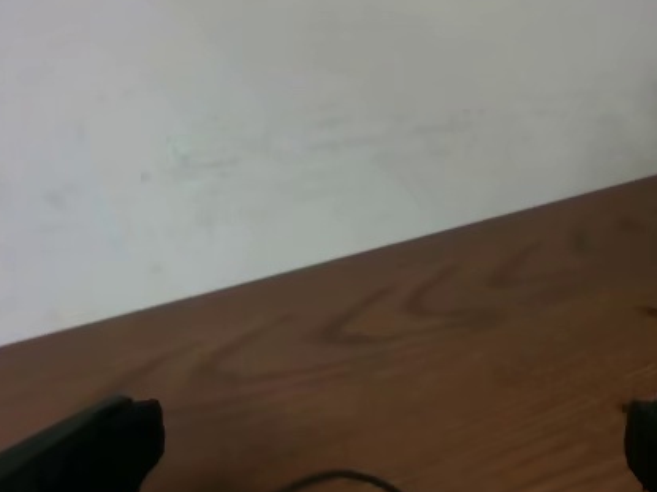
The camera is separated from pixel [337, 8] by 0.44 metres.
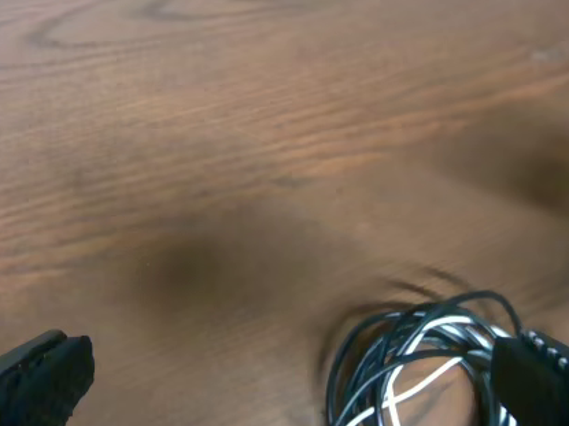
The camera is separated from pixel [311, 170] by 0.38 metres.
